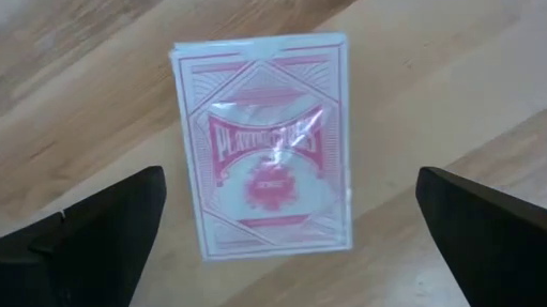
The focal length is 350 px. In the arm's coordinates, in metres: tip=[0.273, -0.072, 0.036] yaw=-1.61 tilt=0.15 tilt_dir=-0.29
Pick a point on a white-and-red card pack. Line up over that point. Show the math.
White-and-red card pack: at (262, 85)
Going straight down, the gripper lands at: (281, 142)
Offset right in the image ≈ -0.009 m
Offset up in the image ≈ 0.029 m
Image right, in the arm's axes = (cos(yaw), sin(yaw)) = (cos(-1.61), sin(-1.61)) = (-0.039, -0.999)
Image up, in the arm's axes = (-sin(yaw), cos(yaw)) = (0.999, -0.039)
Move = offset right · image right + offset up · image up = -0.009 · (-0.039, -0.999) + 0.029 · (0.999, -0.039) = (0.029, 0.008) m
Target = tip + move = (0.273, -0.072) + (0.029, 0.008) = (0.302, -0.064) m
Distance to move = √(0.029² + 0.008²) = 0.030 m
Lined up before the move (within 0.02 m)? 0.030 ≥ 0.02, so no
